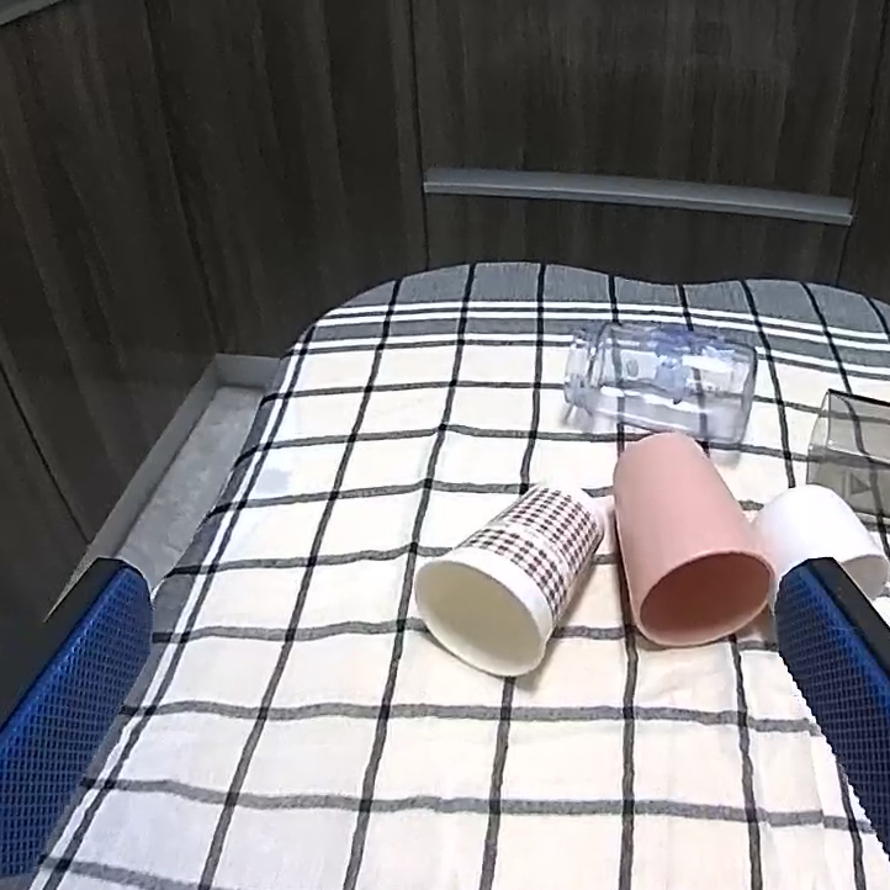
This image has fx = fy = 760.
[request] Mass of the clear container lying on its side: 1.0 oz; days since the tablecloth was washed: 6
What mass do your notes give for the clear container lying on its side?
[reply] 1.0 oz
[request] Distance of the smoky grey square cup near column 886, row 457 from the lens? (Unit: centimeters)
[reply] 42.7 centimetres
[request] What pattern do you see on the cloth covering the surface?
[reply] It has a grid of dark lines crossing on a pale background.
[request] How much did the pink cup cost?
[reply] I can't tell from the photo.
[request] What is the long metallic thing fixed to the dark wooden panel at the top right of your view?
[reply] A drawer or cabinet handle
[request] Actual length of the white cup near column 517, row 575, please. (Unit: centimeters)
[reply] 10.2 centimetres
